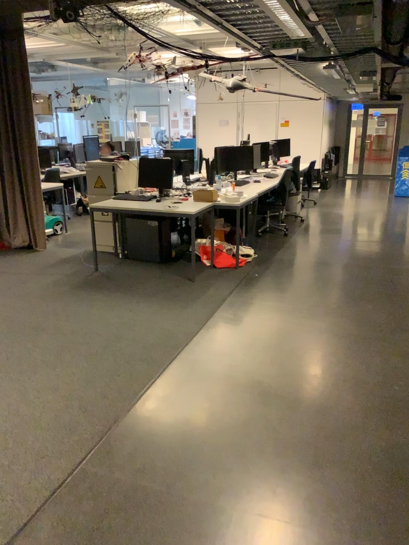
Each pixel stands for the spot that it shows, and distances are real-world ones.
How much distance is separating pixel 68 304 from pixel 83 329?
58 cm

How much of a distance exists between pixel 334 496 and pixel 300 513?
0.61 ft

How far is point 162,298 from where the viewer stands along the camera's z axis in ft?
13.6

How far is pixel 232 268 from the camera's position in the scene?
494cm

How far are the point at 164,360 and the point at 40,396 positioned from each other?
2.66ft

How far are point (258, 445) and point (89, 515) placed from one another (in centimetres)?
84

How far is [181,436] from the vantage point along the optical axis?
2.30 metres

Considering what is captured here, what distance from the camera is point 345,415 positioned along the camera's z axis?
8.04 ft

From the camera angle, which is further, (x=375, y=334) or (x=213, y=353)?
(x=375, y=334)

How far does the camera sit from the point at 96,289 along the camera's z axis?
4.36 metres

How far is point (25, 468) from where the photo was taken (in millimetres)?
2082

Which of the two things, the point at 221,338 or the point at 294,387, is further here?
the point at 221,338

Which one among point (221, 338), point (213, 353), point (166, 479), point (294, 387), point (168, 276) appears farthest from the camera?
point (168, 276)

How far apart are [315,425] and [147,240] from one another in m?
3.10

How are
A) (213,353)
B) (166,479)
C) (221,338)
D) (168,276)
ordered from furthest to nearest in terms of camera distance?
1. (168,276)
2. (221,338)
3. (213,353)
4. (166,479)

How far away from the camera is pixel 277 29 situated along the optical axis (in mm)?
3008

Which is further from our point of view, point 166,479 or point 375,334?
point 375,334

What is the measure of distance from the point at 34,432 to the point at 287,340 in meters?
1.82

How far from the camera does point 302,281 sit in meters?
4.61

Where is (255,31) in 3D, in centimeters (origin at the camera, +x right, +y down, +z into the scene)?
(37, -166, 322)

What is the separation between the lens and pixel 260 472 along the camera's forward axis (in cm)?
205

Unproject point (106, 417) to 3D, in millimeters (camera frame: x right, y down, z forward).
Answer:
(-524, 813, 2449)

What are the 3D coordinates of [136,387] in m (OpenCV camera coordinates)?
(-0.41, 0.73, 2.73)
